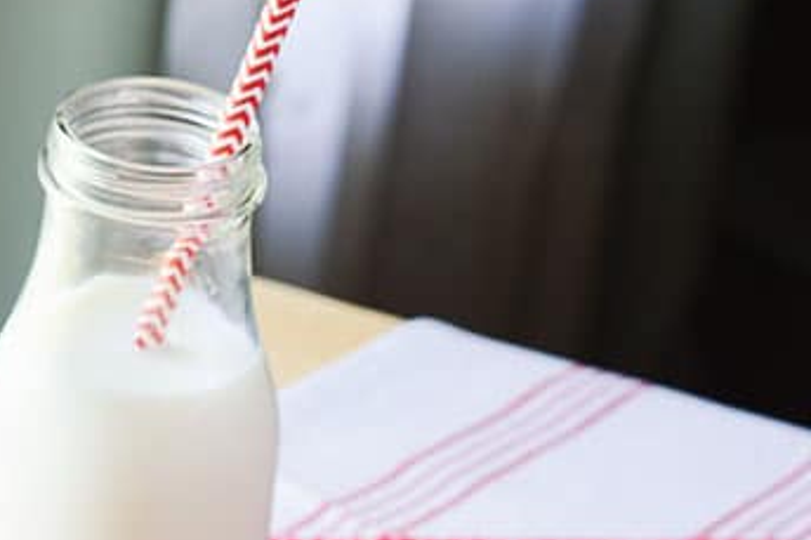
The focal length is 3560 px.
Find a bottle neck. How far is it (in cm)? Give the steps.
Position in the image: (144, 189)
Edge pixels: (41, 154), (248, 222)
Span in pixels = sqrt((248 - 41)^2 + (222 - 154)^2) = 218 px
True span: about 4.2 cm
Depth = focal length * true span / span in pixels = 3560 * 4.2 / 218 = 68.6 cm
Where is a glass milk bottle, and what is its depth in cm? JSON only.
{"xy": [126, 446], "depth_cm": 68.9}
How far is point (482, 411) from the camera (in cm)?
86.9
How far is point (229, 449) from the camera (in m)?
0.70
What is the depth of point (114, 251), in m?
0.69
